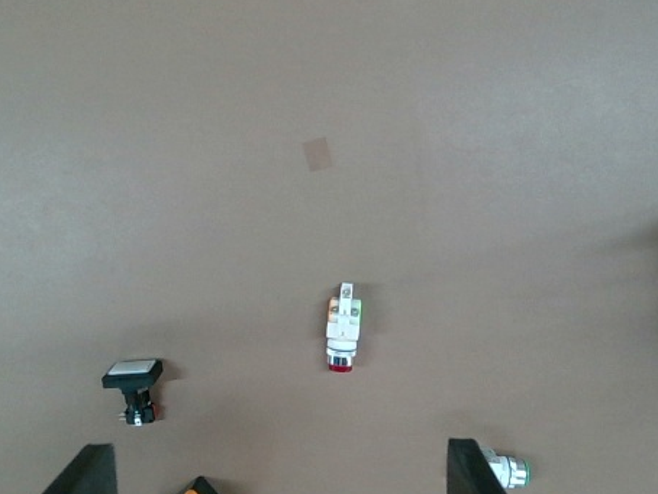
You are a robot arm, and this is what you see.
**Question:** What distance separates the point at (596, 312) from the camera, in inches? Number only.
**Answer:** 21.4

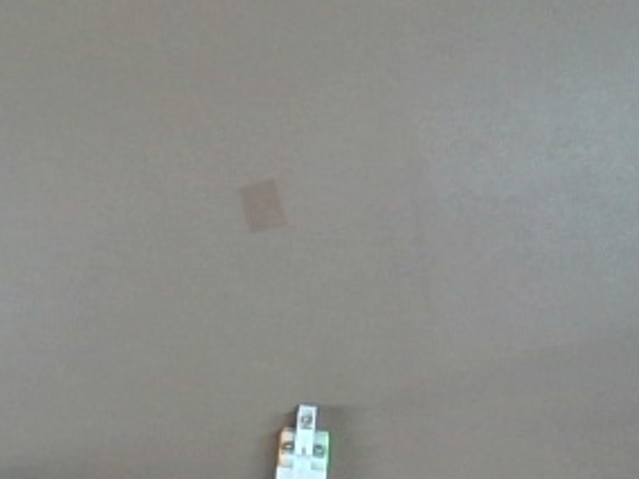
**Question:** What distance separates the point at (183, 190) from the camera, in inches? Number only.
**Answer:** 21.6

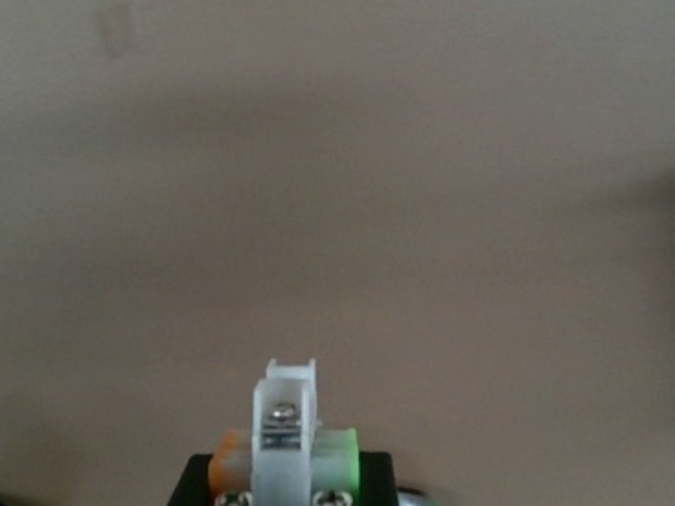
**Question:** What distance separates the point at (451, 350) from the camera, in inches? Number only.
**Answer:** 18.0

